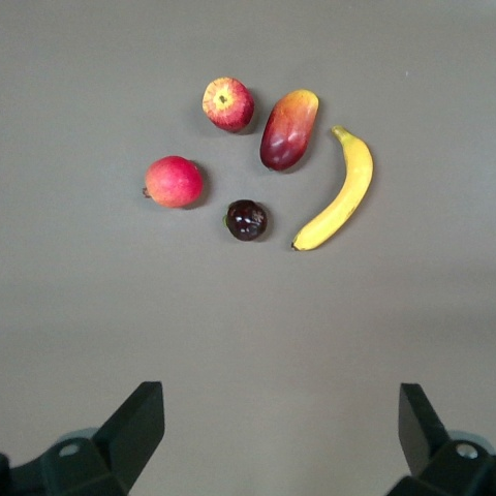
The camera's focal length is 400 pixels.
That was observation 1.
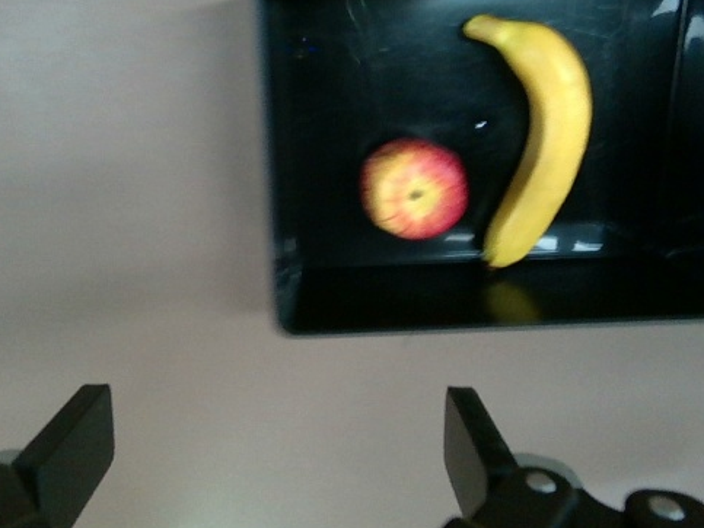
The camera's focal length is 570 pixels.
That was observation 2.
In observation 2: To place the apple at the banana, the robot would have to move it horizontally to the right in the image.
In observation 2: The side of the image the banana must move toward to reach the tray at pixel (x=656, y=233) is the right.
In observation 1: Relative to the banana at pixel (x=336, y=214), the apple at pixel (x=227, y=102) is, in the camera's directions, 0.150 m left, 0.151 m up and 0.022 m back.
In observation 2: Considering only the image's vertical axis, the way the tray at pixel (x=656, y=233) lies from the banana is down.
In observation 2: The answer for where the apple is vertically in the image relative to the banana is down.
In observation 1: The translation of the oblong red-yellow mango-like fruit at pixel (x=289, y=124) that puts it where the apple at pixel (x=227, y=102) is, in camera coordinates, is 0.085 m left, 0.030 m up and 0.001 m back.
